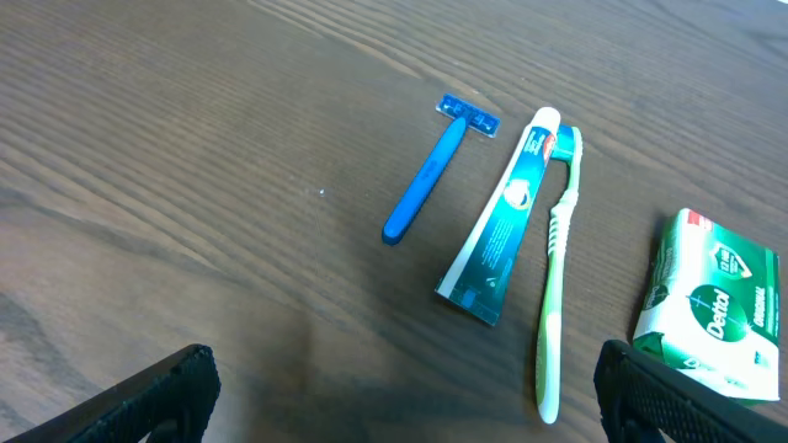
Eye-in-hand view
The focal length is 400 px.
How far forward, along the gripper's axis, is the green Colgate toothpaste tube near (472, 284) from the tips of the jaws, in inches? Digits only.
3.7
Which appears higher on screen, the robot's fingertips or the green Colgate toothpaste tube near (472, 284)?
the green Colgate toothpaste tube near (472, 284)
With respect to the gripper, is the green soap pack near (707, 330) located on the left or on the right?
right
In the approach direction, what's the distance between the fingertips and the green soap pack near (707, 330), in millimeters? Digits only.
71
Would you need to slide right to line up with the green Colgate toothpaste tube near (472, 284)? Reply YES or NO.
YES
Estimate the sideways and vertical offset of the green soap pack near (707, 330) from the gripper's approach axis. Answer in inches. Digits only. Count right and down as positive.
5.7, 2.1
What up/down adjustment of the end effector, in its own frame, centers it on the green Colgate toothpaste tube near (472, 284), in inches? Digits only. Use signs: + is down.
1.7
